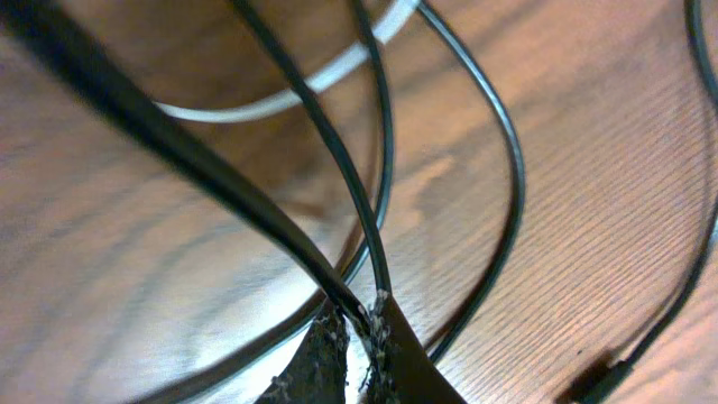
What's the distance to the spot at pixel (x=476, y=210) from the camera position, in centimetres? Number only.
14.8

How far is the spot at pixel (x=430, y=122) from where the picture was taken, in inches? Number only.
5.3

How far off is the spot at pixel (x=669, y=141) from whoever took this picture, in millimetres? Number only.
169

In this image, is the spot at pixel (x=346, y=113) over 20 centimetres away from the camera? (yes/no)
no

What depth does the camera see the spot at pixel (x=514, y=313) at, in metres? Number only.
0.166

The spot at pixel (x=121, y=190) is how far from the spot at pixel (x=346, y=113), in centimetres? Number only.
7.5

